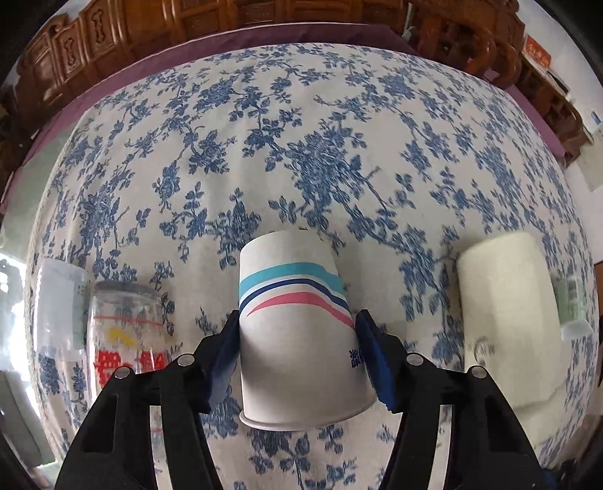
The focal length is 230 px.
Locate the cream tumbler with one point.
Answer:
(509, 320)

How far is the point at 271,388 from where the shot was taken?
8.4 cm

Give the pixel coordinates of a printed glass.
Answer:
(126, 332)

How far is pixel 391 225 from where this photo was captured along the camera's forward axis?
166 millimetres

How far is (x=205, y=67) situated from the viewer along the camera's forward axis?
0.241 m

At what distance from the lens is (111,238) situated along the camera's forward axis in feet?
0.529

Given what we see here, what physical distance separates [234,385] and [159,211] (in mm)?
149

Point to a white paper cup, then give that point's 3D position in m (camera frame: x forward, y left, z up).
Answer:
[298, 339], at (0.095, 0.001, -0.036)

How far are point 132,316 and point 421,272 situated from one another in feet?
0.634

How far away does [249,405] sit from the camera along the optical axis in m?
0.085

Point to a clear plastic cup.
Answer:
(58, 302)

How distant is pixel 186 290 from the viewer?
0.150 meters

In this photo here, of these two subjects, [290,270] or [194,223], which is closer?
[290,270]

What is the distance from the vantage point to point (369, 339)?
0.095 meters

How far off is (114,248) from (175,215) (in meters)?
0.071

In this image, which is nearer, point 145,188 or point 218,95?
point 145,188

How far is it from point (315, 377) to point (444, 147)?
249 millimetres

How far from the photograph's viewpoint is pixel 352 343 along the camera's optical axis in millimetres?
101

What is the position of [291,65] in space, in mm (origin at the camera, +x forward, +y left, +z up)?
(235, 13, 257)

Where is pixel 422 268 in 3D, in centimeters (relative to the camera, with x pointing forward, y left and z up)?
(15.7, -9.1, -0.9)
